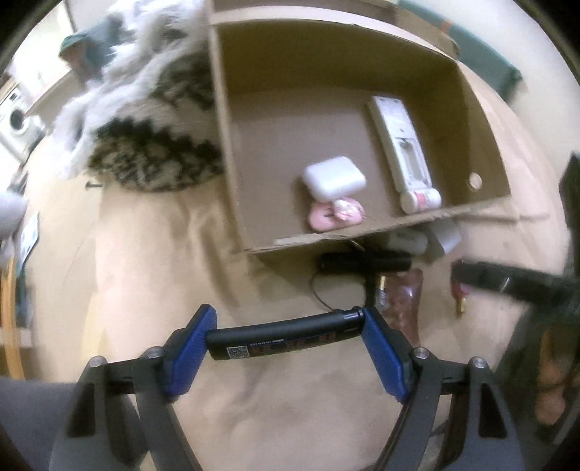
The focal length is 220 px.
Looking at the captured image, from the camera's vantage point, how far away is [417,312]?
0.606 ft

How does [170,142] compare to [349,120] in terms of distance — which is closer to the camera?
[170,142]

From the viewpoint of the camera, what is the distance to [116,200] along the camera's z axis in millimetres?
208

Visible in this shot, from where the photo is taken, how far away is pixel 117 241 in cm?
19.2

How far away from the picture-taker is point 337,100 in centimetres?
21.8

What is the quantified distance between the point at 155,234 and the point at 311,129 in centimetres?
19.5

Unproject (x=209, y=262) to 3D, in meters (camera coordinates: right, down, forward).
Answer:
(-0.069, 0.014, 0.188)

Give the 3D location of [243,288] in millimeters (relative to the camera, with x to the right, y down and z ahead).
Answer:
(-37, 36, 184)

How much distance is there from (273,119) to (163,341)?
243mm

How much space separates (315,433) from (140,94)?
1.199 ft

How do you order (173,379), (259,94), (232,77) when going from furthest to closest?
(259,94), (232,77), (173,379)

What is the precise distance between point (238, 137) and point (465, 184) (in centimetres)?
28.2

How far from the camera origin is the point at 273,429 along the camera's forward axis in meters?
0.14

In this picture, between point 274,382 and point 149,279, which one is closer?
point 274,382

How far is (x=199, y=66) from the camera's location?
0.16m

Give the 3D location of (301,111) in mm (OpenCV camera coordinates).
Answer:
(15, -148, 213)

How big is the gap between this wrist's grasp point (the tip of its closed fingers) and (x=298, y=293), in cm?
5.6

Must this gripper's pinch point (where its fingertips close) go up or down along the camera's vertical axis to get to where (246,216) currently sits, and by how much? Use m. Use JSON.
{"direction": "up", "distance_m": 0.063}

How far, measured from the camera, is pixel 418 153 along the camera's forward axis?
212mm

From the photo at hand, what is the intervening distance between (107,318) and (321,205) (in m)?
0.25

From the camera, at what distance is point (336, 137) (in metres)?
0.22

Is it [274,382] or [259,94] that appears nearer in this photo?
[274,382]

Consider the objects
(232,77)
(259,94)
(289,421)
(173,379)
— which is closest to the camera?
(173,379)

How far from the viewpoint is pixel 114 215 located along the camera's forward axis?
0.20m

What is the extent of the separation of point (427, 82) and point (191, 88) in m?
0.29

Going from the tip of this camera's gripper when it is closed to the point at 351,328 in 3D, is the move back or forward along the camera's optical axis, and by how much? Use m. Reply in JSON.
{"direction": "back", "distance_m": 0.026}

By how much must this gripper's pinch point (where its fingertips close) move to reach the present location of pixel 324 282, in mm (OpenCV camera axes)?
(33, -3, 59)
